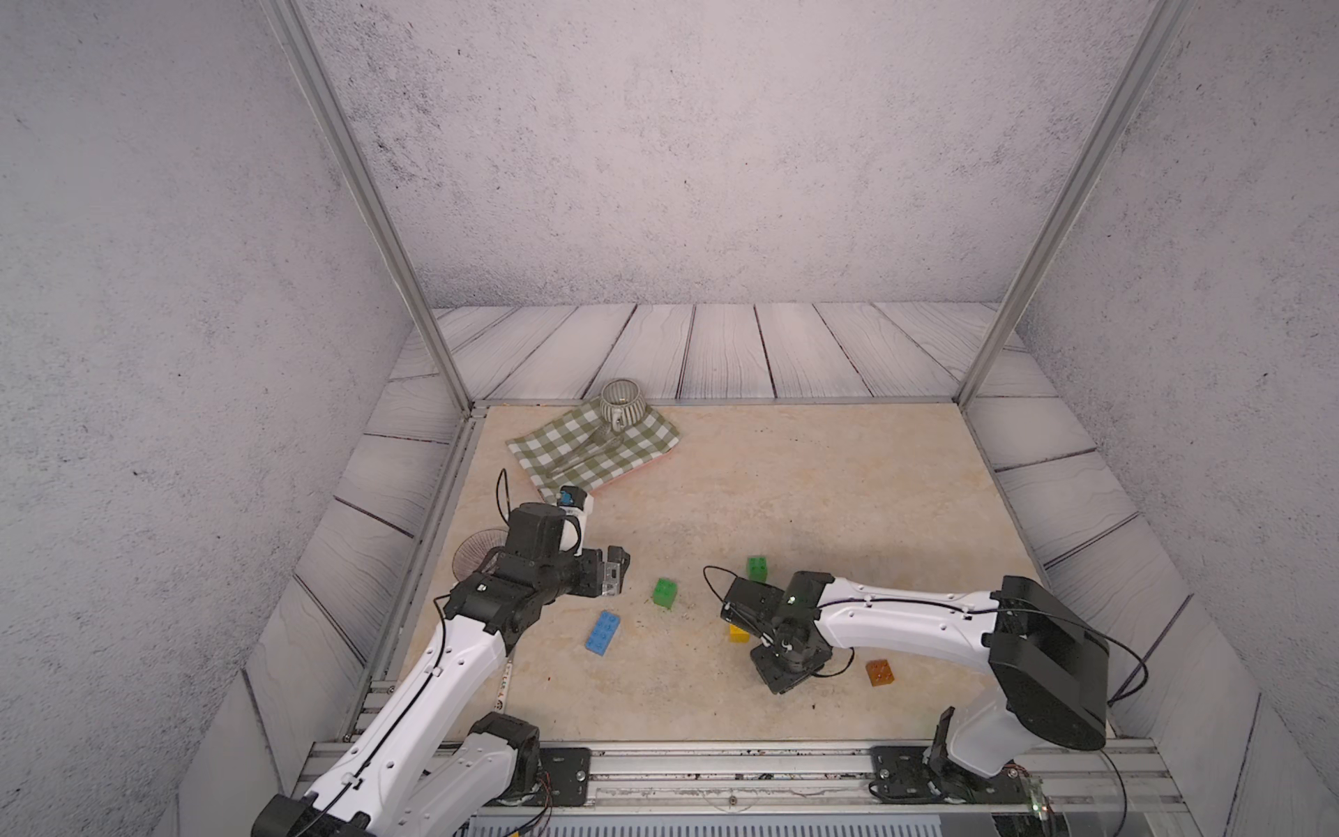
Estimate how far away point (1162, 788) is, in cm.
73.7
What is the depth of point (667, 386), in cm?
124.5
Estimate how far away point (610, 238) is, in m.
0.975
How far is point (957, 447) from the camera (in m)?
1.157
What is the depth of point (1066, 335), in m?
0.939
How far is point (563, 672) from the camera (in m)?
0.850
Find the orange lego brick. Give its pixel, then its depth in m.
(879, 672), 0.827 m
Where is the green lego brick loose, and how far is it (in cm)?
(664, 591), 90.0 cm
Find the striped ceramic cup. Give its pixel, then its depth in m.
(623, 405), 1.131 m
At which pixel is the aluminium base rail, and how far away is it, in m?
(1098, 787), 0.742 m
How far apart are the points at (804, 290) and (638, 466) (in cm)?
49.2
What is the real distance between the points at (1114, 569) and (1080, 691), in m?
0.541
